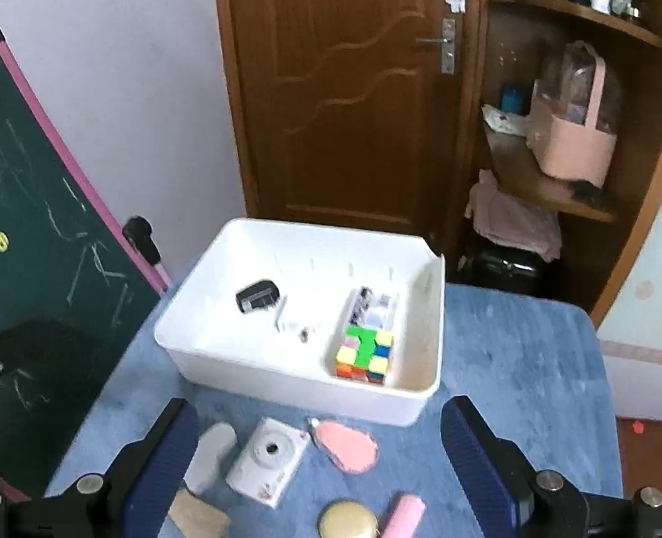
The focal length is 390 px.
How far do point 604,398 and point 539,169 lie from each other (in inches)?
23.60

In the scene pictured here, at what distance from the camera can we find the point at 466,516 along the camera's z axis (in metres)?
0.310

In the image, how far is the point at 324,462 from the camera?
36.6 cm

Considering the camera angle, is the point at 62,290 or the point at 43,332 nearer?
the point at 43,332

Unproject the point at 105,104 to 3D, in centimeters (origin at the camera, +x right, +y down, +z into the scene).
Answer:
(-55.5, -42.2, 78.6)

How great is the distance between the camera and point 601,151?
68.6 centimetres

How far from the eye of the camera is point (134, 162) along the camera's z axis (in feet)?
3.093

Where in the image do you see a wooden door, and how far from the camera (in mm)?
(347, 44), 1134 mm

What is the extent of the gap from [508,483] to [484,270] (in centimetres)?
109.3

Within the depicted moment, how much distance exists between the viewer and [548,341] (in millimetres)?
472

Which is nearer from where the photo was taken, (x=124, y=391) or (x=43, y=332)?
(x=124, y=391)

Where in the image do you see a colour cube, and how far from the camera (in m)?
[366,356], 0.405 m

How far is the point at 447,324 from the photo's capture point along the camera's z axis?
0.505 metres

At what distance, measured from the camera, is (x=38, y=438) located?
430 millimetres

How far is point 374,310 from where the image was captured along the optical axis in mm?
484

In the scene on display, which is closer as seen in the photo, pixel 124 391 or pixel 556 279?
pixel 124 391

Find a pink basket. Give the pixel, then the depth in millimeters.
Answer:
(573,139), 696 millimeters

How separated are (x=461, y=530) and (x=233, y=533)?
0.733 feet

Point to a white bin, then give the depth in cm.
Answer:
(297,384), 37.2 cm

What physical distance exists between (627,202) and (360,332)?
66.1 cm

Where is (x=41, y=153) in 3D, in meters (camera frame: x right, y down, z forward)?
(-0.483, -0.206, 0.499)

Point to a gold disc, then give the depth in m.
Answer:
(347, 527), 0.300 m
